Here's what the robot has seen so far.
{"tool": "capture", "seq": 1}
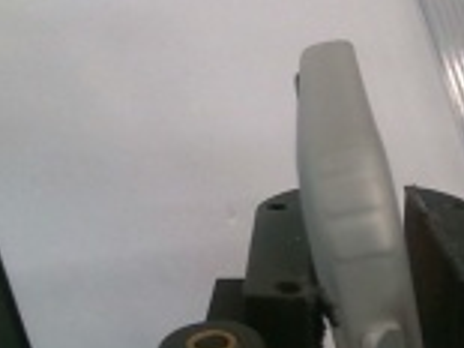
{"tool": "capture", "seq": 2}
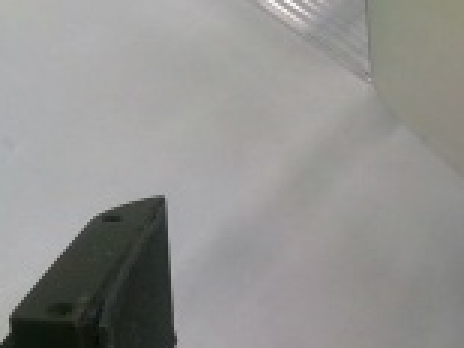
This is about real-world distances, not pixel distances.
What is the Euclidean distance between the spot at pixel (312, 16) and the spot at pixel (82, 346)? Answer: 32.0 cm
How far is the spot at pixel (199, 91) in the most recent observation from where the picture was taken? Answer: 29.8 cm
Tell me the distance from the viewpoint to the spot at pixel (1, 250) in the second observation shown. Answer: 21.7 cm
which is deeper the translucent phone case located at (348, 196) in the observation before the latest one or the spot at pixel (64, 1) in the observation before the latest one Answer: the spot at pixel (64, 1) in the observation before the latest one
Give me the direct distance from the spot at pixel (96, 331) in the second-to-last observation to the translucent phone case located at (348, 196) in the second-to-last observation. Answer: 11.1 cm
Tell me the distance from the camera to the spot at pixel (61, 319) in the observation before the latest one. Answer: 17.1 cm
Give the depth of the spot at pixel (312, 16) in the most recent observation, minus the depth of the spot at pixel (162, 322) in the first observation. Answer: 17.9 cm
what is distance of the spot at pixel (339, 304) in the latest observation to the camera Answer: 24.7 cm
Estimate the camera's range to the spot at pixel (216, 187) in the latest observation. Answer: 26.5 cm
